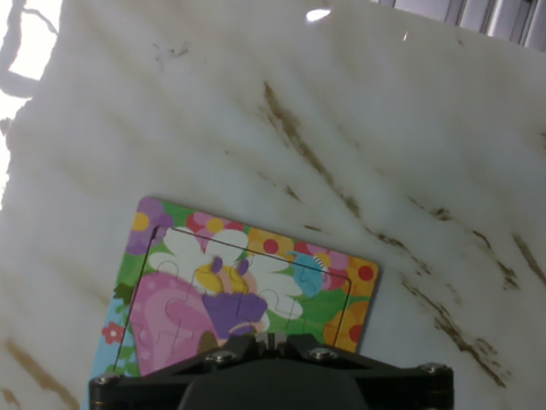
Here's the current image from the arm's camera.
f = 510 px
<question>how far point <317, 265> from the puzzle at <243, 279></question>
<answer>4.5 cm.</answer>
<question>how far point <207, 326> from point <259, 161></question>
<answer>10.3 cm.</answer>
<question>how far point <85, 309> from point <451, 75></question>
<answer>25.9 cm.</answer>
